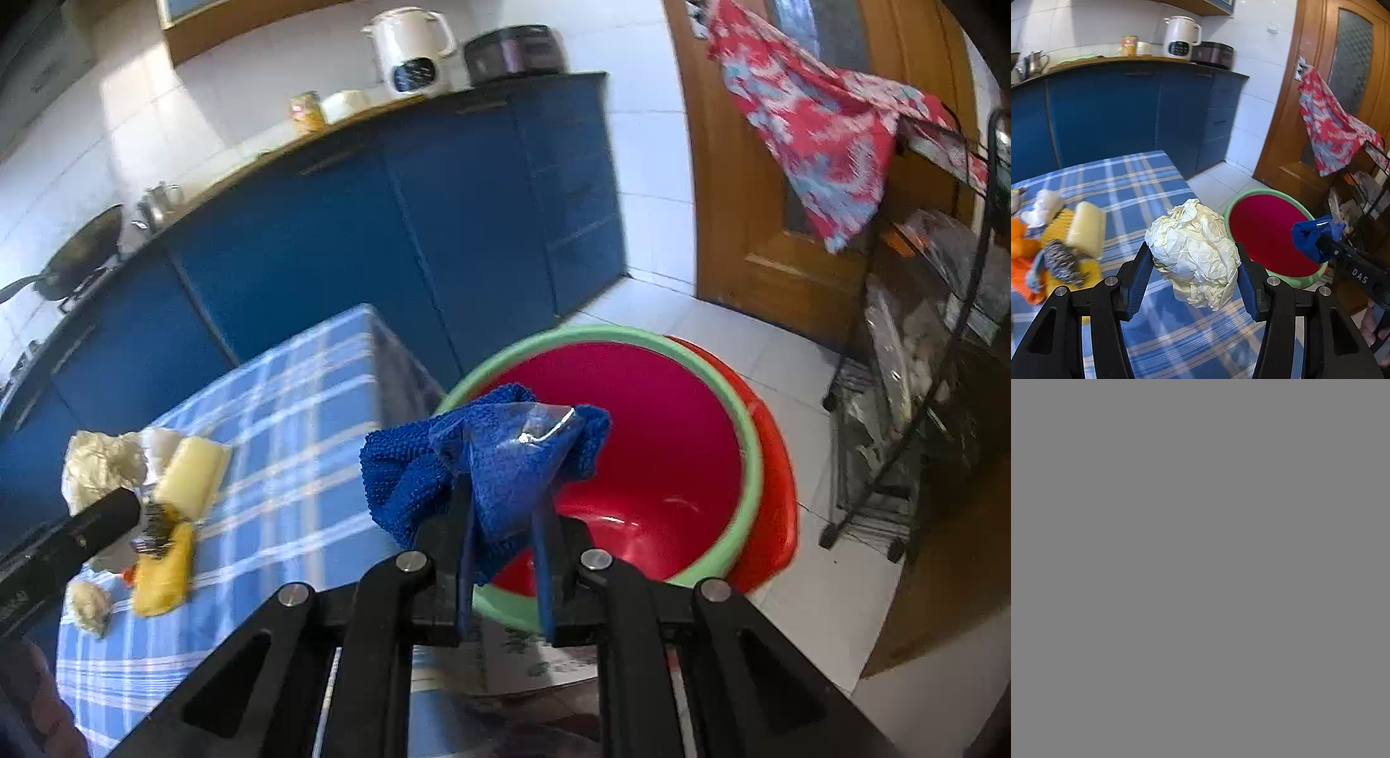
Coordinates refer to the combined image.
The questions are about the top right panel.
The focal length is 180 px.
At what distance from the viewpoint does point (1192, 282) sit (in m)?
0.089

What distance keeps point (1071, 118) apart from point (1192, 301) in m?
0.648

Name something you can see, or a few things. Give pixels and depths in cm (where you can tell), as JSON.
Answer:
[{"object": "wooden door", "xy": [1330, 87]}, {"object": "orange bag", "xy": [1015, 262]}, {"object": "red patterned cloth", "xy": [1330, 125], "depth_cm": 74.3}, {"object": "blue cloth", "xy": [1312, 236], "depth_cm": 18.3}, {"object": "steel scourer", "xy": [1063, 261], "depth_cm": 14.4}, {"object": "checked table", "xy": [1128, 186], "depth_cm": 32.6}]

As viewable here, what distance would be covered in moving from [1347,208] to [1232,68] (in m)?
1.268

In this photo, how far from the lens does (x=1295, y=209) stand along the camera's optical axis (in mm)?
402

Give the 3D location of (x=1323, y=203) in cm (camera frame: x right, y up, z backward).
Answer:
(72.8, -7.0, -88.5)

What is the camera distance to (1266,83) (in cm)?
105.9

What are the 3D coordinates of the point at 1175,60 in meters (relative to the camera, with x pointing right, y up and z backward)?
(-0.104, 0.571, -0.643)

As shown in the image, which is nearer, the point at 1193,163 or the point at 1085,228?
the point at 1085,228

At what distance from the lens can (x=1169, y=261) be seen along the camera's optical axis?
89 mm

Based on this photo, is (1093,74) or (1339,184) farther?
(1339,184)

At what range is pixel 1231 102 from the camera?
46.67 inches

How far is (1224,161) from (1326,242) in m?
1.463

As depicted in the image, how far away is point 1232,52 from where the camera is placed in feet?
3.334

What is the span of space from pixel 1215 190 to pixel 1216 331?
44.06 inches

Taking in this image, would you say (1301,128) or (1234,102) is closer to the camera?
(1301,128)

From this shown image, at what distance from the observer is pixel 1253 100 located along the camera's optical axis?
46.75 inches

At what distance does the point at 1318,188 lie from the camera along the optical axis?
1.103m
